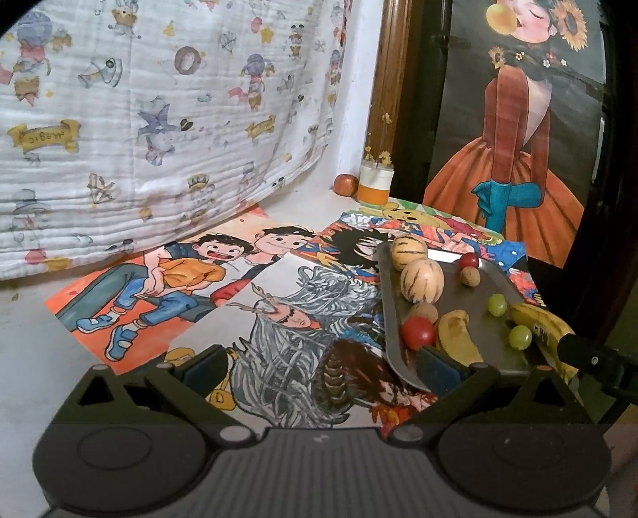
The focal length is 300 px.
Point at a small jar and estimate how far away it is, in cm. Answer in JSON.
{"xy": [375, 179], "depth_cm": 67.4}
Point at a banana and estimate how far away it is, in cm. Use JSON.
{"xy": [548, 328], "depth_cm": 22.6}
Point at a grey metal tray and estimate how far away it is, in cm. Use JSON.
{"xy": [488, 331], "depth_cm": 28.2}
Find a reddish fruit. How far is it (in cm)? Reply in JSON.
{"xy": [417, 331], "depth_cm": 23.7}
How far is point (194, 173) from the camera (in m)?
0.32
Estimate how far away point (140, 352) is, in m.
0.19
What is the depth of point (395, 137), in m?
0.74
